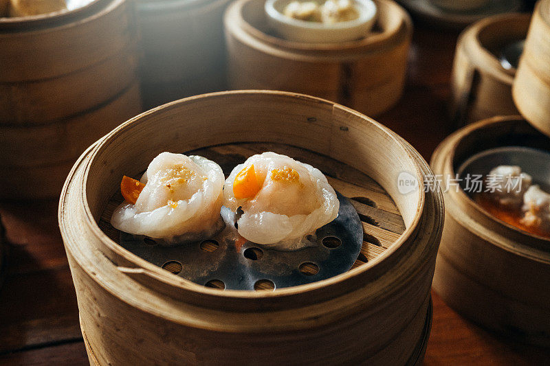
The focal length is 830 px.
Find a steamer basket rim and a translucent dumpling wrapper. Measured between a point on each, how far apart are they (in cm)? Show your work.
Steamer basket rim: pixel (240, 293), depth: about 31.6 cm
Translucent dumpling wrapper: pixel (175, 200), depth: about 38.2 cm
Gap in the image plane: about 4.7 cm
Depth gap = 38.2 - 31.6 = 6.6 cm
Straight-line distance = sqrt(gap in the image plane^2 + depth gap^2) = sqrt(4.7^2 + 6.6^2) = 8.1 cm
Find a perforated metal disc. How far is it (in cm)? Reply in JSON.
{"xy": [258, 258], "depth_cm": 38.4}
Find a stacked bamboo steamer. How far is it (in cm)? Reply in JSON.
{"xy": [251, 318], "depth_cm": 31.8}
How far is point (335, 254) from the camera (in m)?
0.39
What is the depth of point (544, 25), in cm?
49.2
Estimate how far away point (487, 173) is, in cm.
54.4
